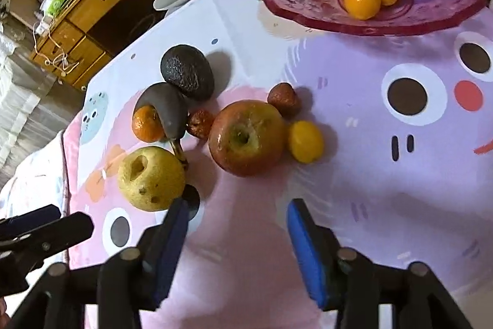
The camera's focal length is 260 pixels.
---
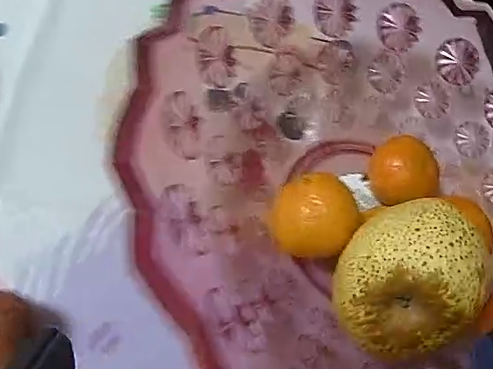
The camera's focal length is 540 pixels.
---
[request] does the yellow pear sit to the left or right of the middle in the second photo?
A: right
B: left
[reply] A
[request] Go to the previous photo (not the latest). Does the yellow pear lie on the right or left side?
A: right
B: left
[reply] B
